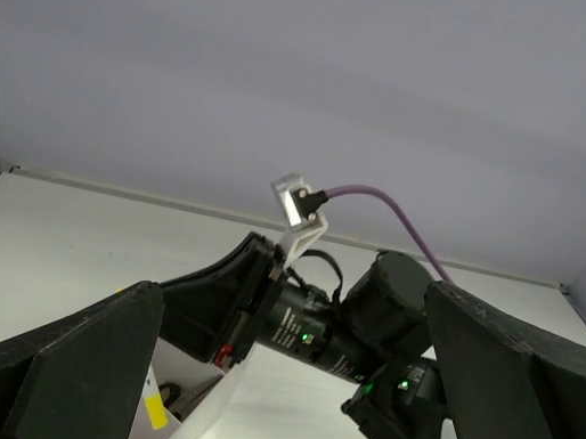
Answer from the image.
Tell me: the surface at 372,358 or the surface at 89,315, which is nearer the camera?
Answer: the surface at 89,315
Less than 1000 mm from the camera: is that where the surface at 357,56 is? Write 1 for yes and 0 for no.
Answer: 1
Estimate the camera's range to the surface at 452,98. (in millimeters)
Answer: 726 mm
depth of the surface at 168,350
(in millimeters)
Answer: 425 mm
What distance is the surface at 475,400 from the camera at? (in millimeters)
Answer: 105 mm
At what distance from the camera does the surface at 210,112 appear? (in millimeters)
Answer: 708 mm
